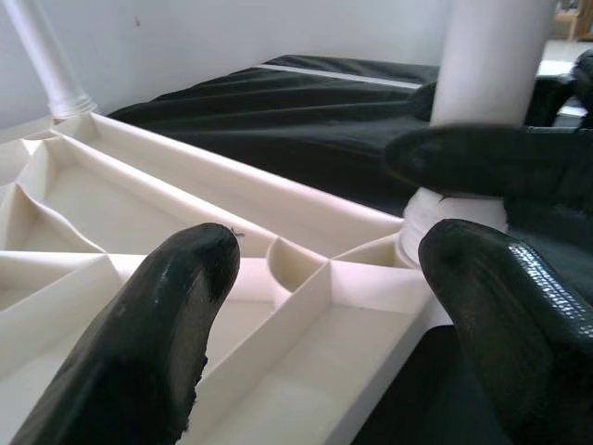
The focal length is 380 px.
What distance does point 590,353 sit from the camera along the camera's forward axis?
54 mm

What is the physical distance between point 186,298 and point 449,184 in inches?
4.75

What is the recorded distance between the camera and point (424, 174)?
0.501ft

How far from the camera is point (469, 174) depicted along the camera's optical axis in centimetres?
14.5

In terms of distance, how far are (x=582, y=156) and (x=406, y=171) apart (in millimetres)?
60

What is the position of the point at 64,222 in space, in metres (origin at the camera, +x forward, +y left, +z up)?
(0.256, 0.158, 0.000)

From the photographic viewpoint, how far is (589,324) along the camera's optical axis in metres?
0.057

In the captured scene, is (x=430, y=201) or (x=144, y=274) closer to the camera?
(x=144, y=274)

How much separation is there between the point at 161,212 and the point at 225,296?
0.646 ft

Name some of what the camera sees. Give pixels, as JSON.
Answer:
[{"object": "underside", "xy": [119, 195]}]

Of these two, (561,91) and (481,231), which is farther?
(561,91)

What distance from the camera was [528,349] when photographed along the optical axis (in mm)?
61

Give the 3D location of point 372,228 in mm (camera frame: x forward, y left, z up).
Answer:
(204, -42, -3)

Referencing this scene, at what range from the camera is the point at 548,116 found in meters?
0.164

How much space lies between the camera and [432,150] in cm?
14.7

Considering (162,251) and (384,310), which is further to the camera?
(384,310)

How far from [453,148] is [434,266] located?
0.067m

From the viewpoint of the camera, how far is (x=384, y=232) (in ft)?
0.658
